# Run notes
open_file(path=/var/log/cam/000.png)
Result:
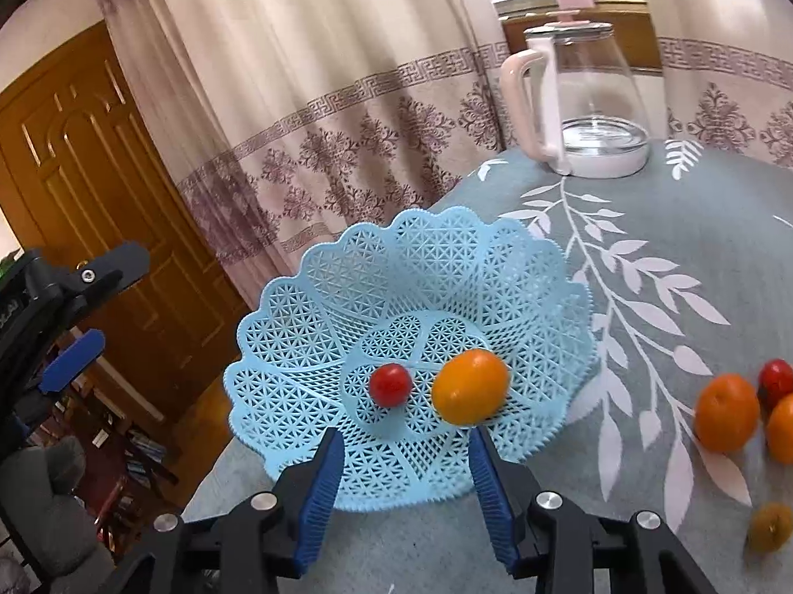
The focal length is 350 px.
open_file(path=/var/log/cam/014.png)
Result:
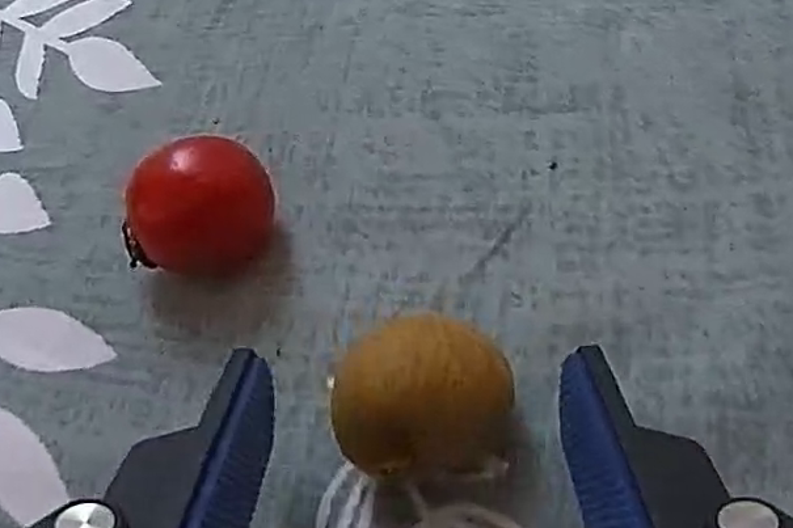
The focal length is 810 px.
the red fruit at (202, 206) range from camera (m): 0.15
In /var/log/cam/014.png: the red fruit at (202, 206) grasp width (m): 0.03
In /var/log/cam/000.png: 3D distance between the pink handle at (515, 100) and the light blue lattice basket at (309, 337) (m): 0.31
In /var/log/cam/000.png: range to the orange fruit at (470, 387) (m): 0.17
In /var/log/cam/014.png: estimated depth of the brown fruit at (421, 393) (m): 0.12
